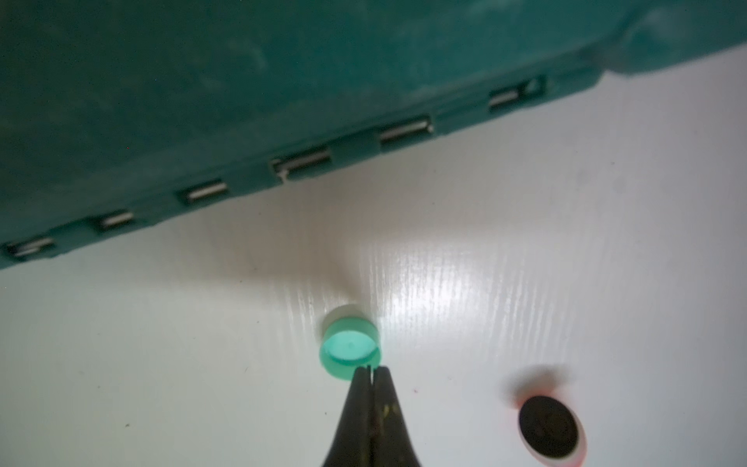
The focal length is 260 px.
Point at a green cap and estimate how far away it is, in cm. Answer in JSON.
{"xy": [348, 351], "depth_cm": 11.6}
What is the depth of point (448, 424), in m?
0.138
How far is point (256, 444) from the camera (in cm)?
14.1
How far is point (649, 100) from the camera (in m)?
0.083
